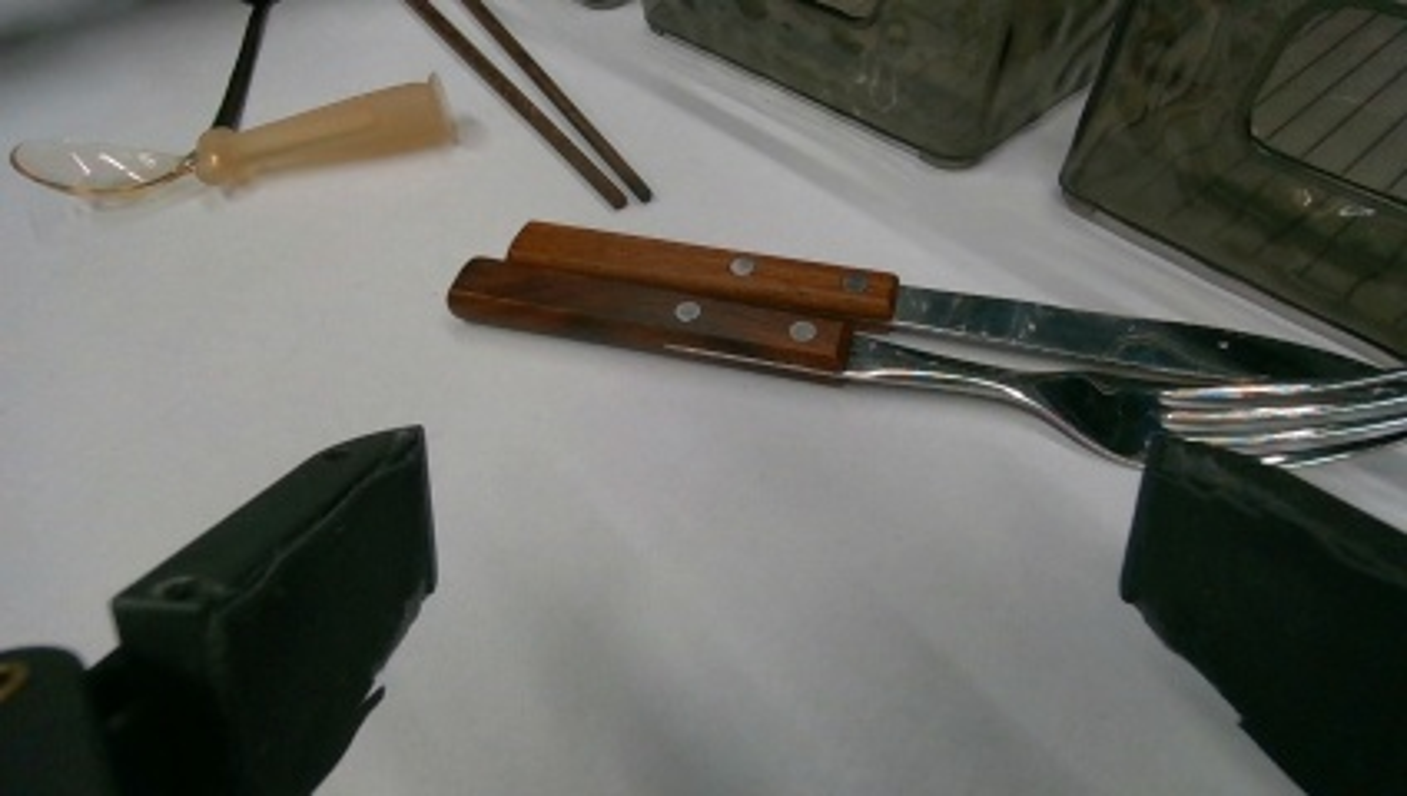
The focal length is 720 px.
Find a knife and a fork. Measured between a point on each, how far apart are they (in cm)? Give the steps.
Knife: at (1169, 349), depth ≈ 15.2 cm
Fork: at (1295, 422), depth ≈ 13.8 cm
Difference in the image plane ≈ 2.2 cm
Depth difference = 15.2 − 13.8 = 1.4 cm
Total distance = √(difference in the image plane² + depth difference²) = √(2.2² + 1.4²) = 2.6 cm
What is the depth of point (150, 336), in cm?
18.8
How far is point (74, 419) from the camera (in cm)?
17.1
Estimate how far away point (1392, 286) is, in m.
0.147
